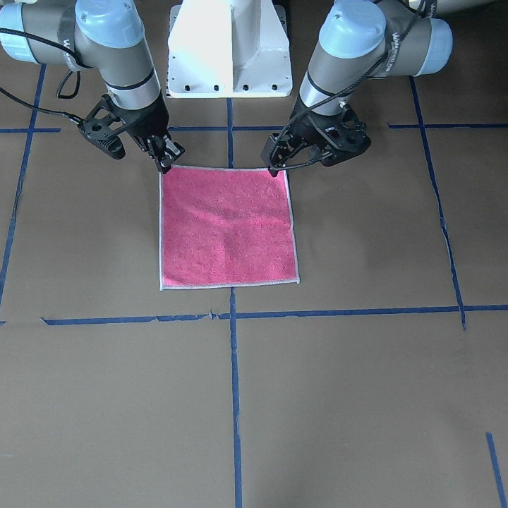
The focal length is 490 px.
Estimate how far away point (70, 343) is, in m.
0.806
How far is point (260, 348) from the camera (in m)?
0.815
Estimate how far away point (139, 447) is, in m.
0.748
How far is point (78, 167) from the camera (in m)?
0.942
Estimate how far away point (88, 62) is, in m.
0.654
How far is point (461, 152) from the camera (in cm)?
100.7
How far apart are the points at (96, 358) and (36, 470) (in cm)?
18.0
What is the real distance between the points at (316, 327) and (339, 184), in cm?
29.7
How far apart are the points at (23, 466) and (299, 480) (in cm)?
41.3
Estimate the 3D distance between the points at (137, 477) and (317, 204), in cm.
55.7
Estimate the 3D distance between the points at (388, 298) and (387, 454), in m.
0.257
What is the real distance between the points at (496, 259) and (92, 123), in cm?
73.5
